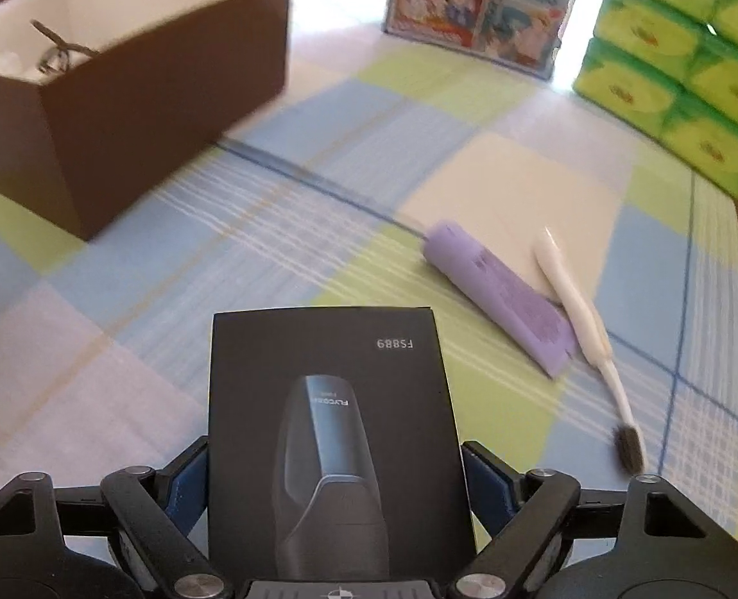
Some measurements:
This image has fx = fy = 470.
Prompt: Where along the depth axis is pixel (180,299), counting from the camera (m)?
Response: ~0.252 meters

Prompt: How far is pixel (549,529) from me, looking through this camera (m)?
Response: ~0.069 meters

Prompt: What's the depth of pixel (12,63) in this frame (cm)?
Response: ~39.8 centimeters

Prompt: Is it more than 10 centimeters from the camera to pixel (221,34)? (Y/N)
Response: Y

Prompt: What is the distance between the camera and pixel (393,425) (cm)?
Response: ~12.1 centimeters

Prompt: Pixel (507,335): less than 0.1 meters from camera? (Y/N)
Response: N

